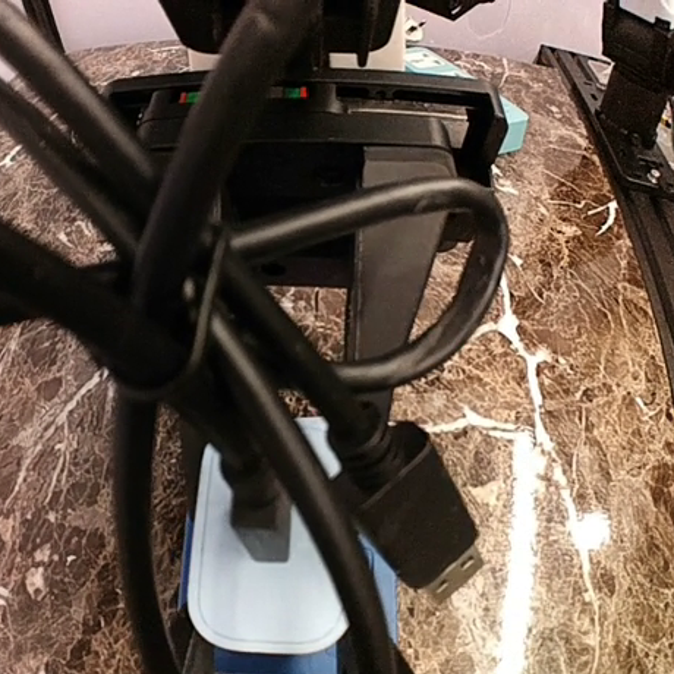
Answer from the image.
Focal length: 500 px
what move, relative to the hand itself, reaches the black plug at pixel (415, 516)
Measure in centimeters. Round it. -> It needs 2 cm to the right, 4 cm up and 1 cm back.
